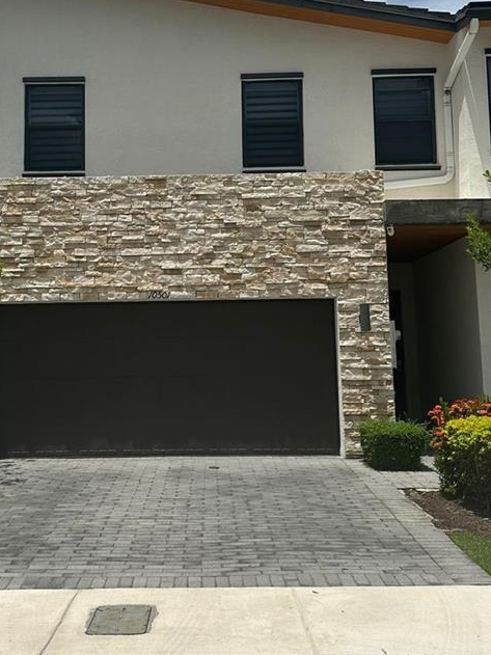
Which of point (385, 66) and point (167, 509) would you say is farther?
point (385, 66)

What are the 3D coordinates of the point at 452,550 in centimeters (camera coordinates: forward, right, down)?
(914, 194, 209)

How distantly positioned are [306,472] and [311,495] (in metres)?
1.71

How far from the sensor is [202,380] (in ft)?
49.9

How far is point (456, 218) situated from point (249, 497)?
6.08 meters

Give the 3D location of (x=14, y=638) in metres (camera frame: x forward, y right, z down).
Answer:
(6.60, -1.62, 2.17)

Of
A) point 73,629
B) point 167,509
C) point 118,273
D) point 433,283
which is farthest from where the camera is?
point 433,283

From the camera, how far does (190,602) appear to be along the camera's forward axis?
24.5 feet

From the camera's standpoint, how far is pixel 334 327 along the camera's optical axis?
50.2 feet

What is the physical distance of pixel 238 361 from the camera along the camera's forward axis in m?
15.3

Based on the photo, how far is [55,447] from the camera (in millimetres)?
15078

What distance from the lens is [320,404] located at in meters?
15.3

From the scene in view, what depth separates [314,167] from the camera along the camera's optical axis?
16197 mm

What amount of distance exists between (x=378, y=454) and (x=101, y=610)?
7138 mm

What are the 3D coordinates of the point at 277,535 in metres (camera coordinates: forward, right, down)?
(9.73, 0.32, 2.10)

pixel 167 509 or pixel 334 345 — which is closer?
pixel 167 509

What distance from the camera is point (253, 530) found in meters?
9.90

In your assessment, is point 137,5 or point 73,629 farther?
point 137,5

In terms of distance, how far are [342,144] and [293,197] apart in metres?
1.87

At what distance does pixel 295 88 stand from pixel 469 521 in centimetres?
879

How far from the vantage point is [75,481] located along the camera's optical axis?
1284 cm

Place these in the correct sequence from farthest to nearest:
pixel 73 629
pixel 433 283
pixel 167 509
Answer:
pixel 433 283
pixel 167 509
pixel 73 629

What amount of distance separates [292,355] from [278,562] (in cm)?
683
